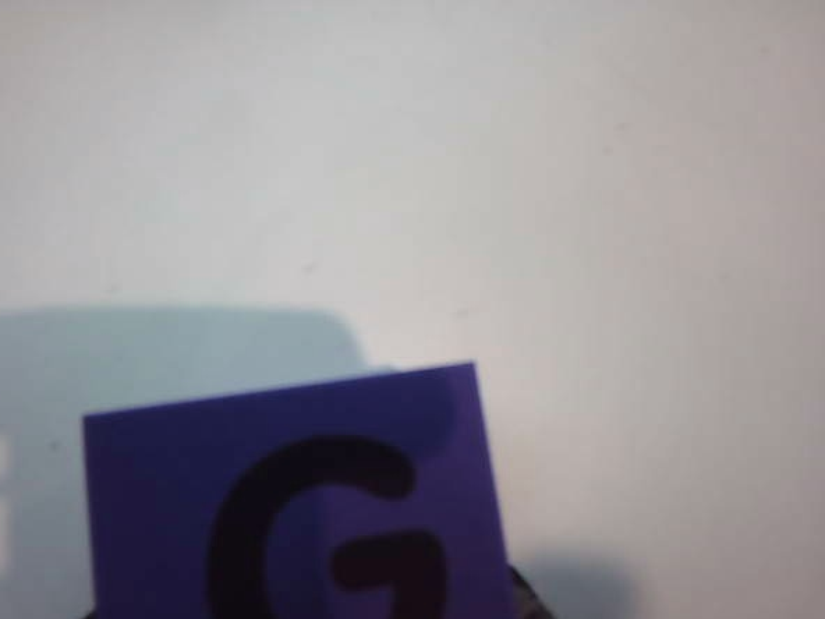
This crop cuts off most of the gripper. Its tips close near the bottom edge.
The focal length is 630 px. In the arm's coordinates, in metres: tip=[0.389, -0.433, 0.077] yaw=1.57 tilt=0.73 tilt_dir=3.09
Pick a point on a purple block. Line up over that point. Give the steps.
Purple block: at (310, 526)
Going straight down, the gripper lands at: (329, 589)
Offset right in the picture ≈ -0.001 m
Offset up in the picture ≈ 0.011 m
Picture right, in the arm's axes = (cos(yaw), sin(yaw)) = (cos(1.57), sin(1.57)) = (0.001, 1.000)
Picture up, in the arm's axes = (-sin(yaw), cos(yaw)) = (-1.000, 0.001)
Move = offset right × picture right + offset up × picture up = -0.001 × (0.001, 1.000) + 0.011 × (-1.000, 0.001) = (-0.011, -0.001) m
Goal = tip + move = (0.389, -0.433) + (-0.011, -0.001) = (0.378, -0.434) m
Distance to move = √((-0.011)² + (-0.001)²) = 0.011 m
Lined up before the move (within 0.02 m)? 0.011 < 0.02, so yes
